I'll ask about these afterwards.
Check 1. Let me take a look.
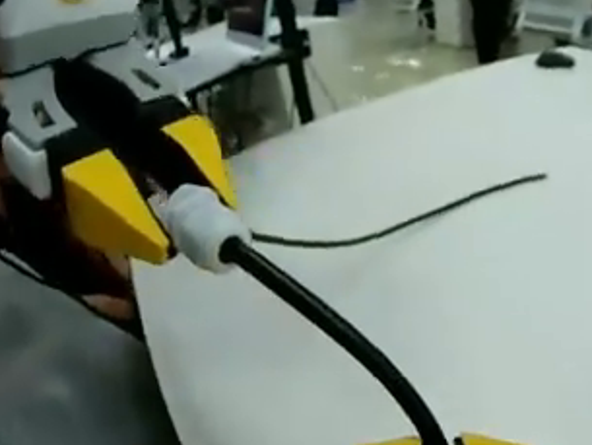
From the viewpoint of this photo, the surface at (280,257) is 43.6 cm away.
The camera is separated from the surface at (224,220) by 12.6 cm.
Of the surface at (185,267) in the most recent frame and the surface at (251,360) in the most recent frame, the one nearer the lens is the surface at (251,360) in the most recent frame.
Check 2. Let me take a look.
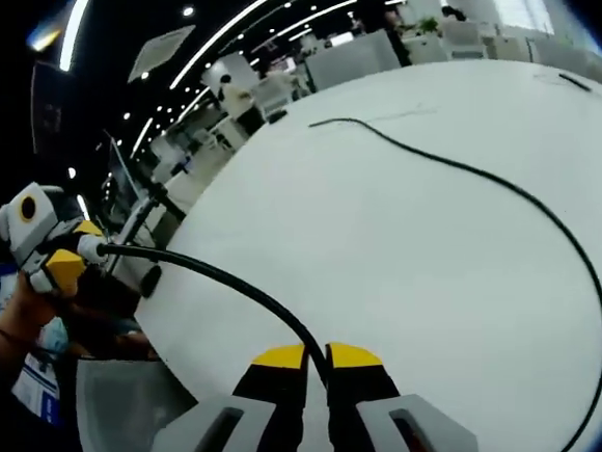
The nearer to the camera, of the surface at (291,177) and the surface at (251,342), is the surface at (251,342).
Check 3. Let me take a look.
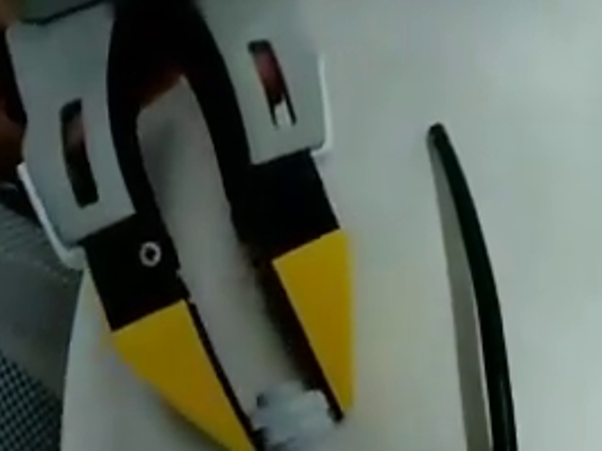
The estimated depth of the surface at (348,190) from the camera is 17.3 cm.
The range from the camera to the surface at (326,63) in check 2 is 92.1 cm.
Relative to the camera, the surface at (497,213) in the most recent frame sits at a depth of 15.3 cm.
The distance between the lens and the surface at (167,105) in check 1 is 18.0 cm.
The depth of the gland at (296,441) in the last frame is 12.0 cm.
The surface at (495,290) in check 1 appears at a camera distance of 31.6 cm.
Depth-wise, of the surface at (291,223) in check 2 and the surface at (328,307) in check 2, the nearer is the surface at (328,307) in check 2.
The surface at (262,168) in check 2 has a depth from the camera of 55.8 cm.
